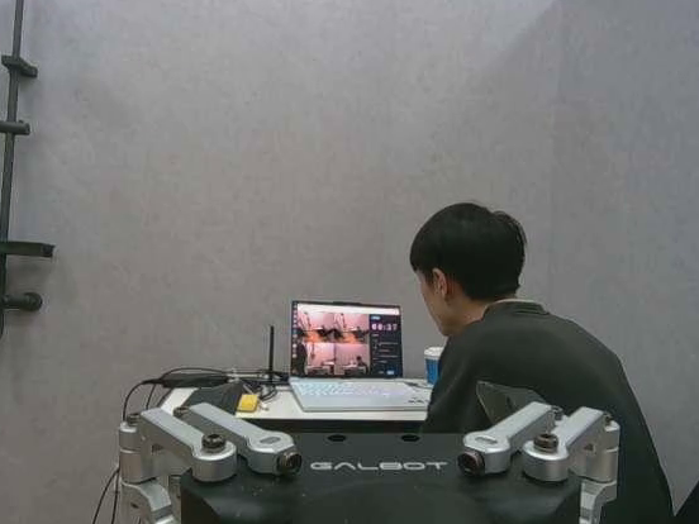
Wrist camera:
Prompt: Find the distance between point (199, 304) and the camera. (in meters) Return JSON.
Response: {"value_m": 1.595}

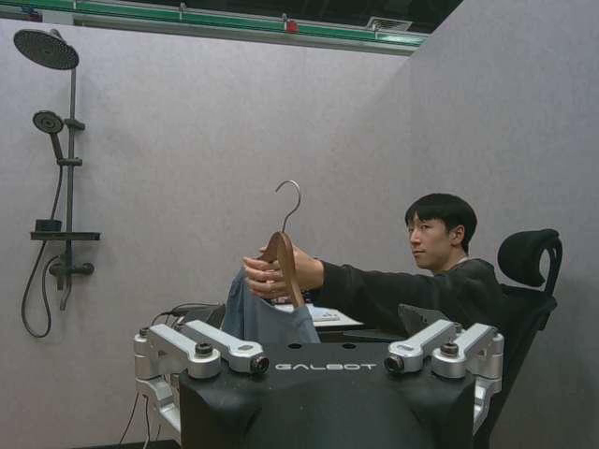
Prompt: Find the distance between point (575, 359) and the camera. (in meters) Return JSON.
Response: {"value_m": 1.094}

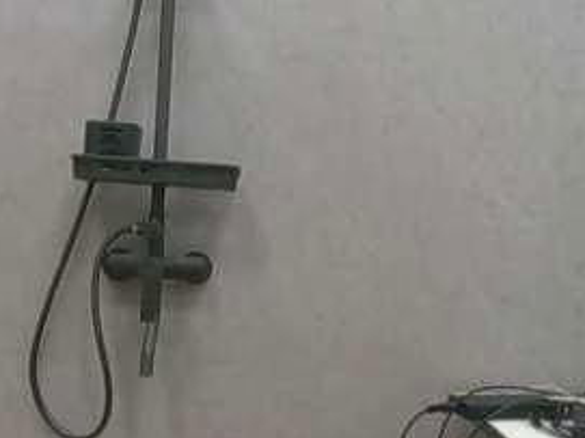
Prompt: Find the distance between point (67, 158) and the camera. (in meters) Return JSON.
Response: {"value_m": 1.541}

